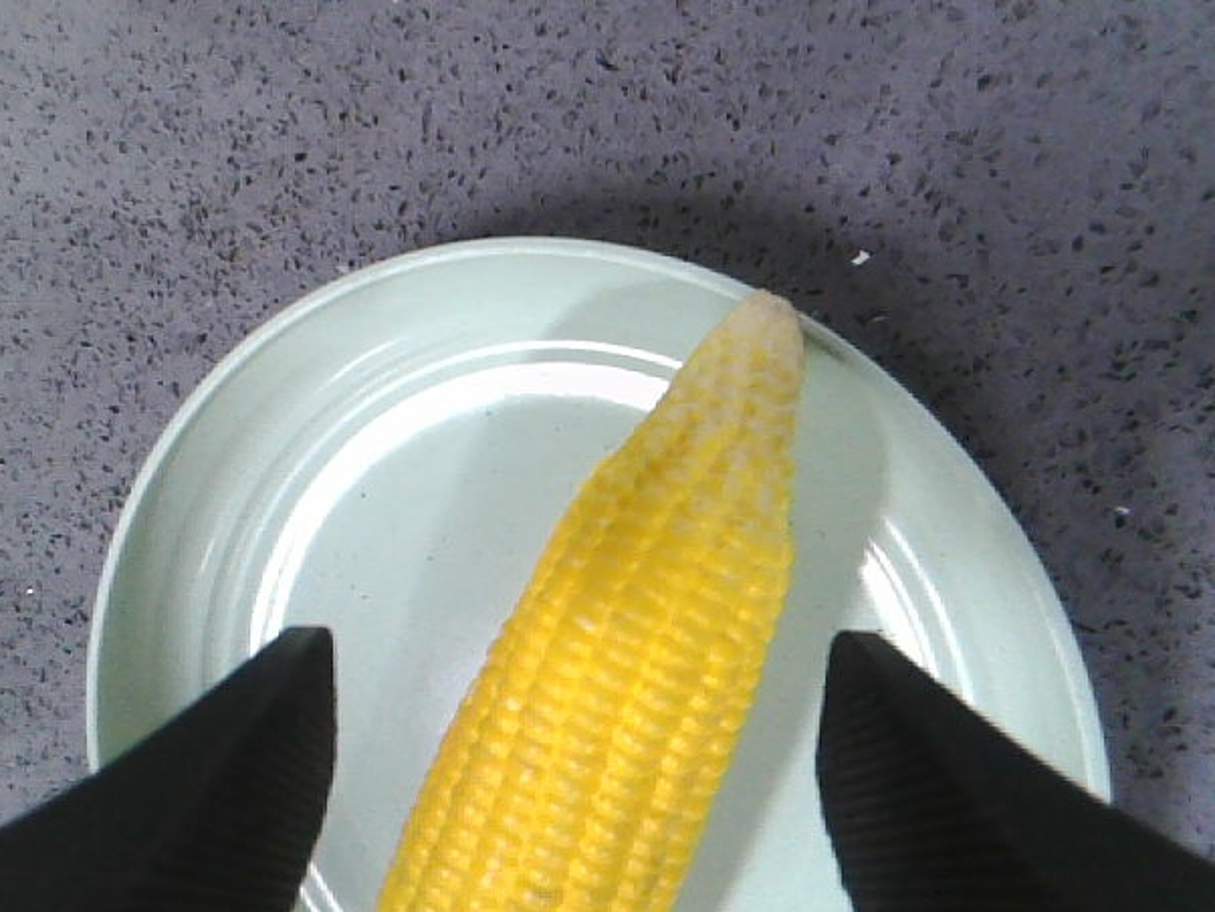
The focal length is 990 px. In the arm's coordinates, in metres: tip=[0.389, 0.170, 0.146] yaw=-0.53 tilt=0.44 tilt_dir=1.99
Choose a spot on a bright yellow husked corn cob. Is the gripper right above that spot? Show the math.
Bright yellow husked corn cob: pixel (556, 822)
Where the gripper would land: (660, 632)
Offset right in the image ≈ -0.015 m
Offset up in the image ≈ -0.031 m
Image right, in the arm's axes = (cos(yaw), sin(yaw)) = (cos(-0.53), sin(-0.53)) = (0.863, -0.506)
Image up, in the arm's axes = (-sin(yaw), cos(yaw)) = (0.506, 0.863)
Move = offset right * image right + offset up * image up = -0.015 * (0.863, -0.506) + (-0.031) * (0.506, 0.863) = (-0.029, -0.019) m
Target = tip + move = (0.389, 0.170) + (-0.029, -0.019) = (0.360, 0.151) m
Distance to move = sqrt((-0.029)^2 + (-0.019)^2) = 0.035 m
Lined up (within 0.02 m)? 0.035 >= 0.02, so no
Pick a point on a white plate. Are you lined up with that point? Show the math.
White plate: pixel (368, 475)
Where the gripper would land: (660, 632)
Offset right in the image ≈ -0.075 m
Offset up in the image ≈ 0.015 m
Image right, in the arm's axes = (cos(yaw), sin(yaw)) = (cos(-0.53), sin(-0.53)) = (0.863, -0.506)
Image up, in the arm's axes = (-sin(yaw), cos(yaw)) = (0.506, 0.863)
Move = offset right * image right + offset up * image up = -0.075 * (0.863, -0.506) + 0.015 * (0.506, 0.863) = (-0.057, 0.051) m
Target = tip + move = (0.389, 0.170) + (-0.057, 0.051) = (0.332, 0.221) m
Distance to move = sqrt((-0.057)^2 + 0.051^2) = 0.076 m
Lined up (within 0.02 m)? 0.076 >= 0.02, so no
